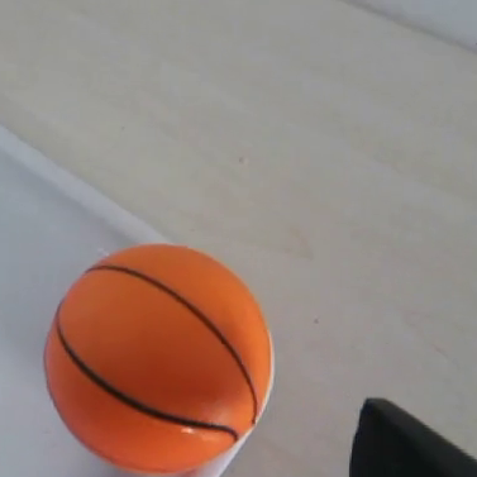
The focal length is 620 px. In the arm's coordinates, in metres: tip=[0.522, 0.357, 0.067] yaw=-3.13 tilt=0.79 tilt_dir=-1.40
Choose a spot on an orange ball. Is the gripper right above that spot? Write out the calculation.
Orange ball: pixel (158, 358)
Where the gripper would land: (173, 465)
Offset right in the image ~ -0.002 m
Offset up in the image ~ 0.021 m
Image right, in the arm's axes = (cos(yaw), sin(yaw)) = (cos(-3.13), sin(-3.13)) = (-1.000, -0.012)
Image up, in the arm's axes = (-sin(yaw), cos(yaw)) = (0.012, -1.000)
Move = offset right * image right + offset up * image up = -0.002 * (-1.000, -0.012) + 0.021 * (0.012, -1.000) = (0.002, -0.021) m
Goal = tip + move = (0.522, 0.357) + (0.002, -0.021) = (0.524, 0.336) m
Length of the move = sqrt(0.002**2 + (-0.021)**2) = 0.021 m
Lined up (within 0.02 m)? 0.021 >= 0.02, so no
